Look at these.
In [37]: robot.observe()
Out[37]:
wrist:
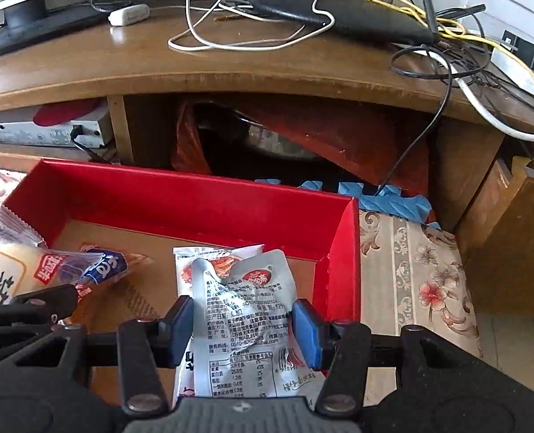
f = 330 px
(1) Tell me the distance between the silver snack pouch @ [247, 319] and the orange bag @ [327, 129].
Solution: 27.3 cm
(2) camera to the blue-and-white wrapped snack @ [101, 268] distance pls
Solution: 21.5 cm
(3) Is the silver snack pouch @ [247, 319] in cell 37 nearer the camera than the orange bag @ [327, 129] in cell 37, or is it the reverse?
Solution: the silver snack pouch
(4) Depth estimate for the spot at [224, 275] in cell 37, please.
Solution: 13.8 cm
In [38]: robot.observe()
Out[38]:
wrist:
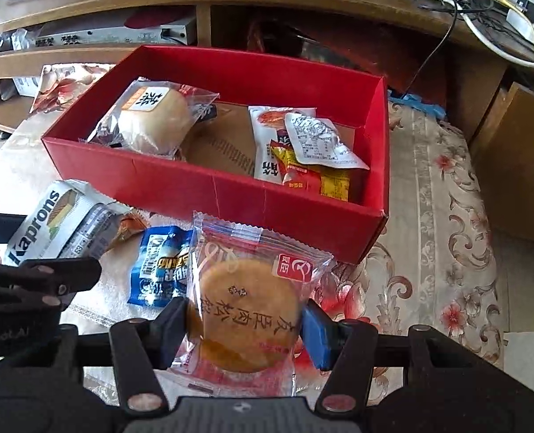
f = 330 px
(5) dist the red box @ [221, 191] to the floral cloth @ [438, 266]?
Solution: 19.2 cm
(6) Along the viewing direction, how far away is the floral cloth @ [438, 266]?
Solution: 25.6 cm
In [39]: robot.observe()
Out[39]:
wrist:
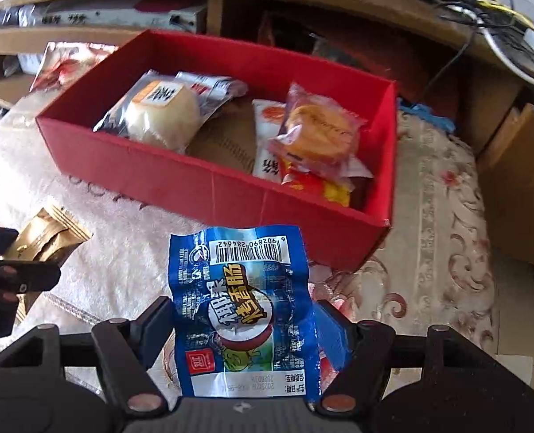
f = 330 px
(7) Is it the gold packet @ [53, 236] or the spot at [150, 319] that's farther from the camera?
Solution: the gold packet @ [53, 236]
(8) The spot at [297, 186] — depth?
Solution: 23.8 cm
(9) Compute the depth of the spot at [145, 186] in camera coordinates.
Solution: 23.9 cm
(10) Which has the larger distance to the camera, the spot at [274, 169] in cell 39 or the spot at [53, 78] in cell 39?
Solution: the spot at [53, 78] in cell 39
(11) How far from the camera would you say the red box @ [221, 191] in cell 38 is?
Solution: 22.4 cm
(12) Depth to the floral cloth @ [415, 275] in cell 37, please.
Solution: 26.5 cm
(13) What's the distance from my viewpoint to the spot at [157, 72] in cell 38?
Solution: 35.9 cm
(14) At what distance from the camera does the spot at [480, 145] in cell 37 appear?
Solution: 33.5 cm
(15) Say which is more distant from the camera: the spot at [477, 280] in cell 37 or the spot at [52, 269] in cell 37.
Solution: the spot at [477, 280] in cell 37
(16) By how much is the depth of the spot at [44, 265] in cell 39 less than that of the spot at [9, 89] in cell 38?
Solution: 47.0 cm
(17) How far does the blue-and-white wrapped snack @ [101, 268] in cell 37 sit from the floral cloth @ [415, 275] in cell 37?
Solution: 25.5 cm
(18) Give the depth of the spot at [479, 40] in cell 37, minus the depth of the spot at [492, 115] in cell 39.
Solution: -10.1 cm
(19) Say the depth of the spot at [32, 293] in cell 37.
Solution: 11.7 cm
